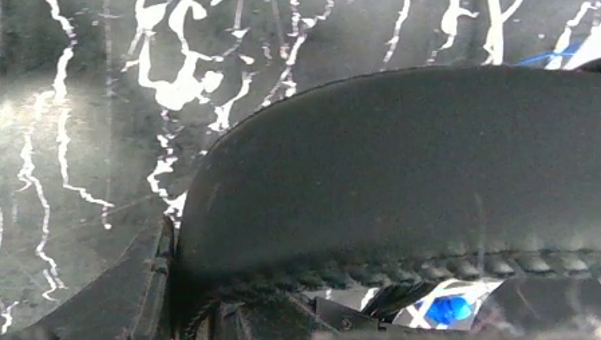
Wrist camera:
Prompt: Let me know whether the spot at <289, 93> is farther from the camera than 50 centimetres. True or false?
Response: False

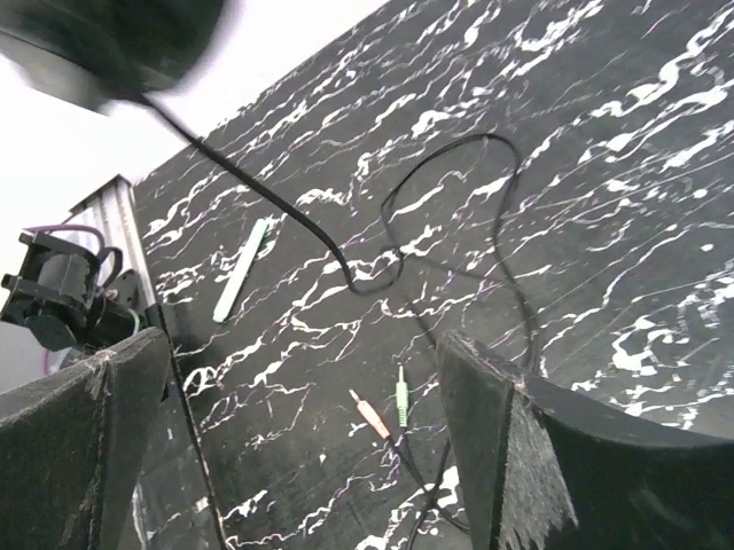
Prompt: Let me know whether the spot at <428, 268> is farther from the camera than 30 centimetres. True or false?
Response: True

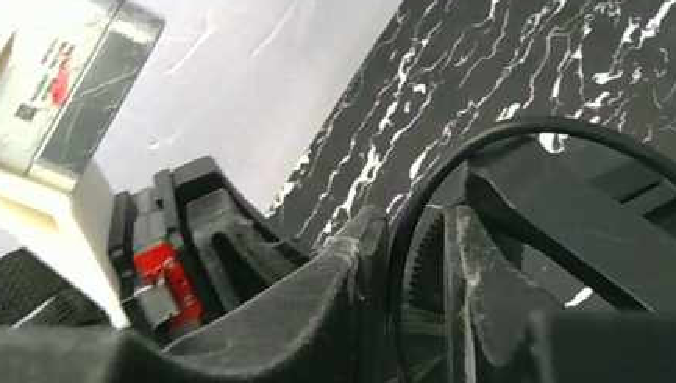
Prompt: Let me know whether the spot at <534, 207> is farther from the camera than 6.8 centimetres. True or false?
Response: True

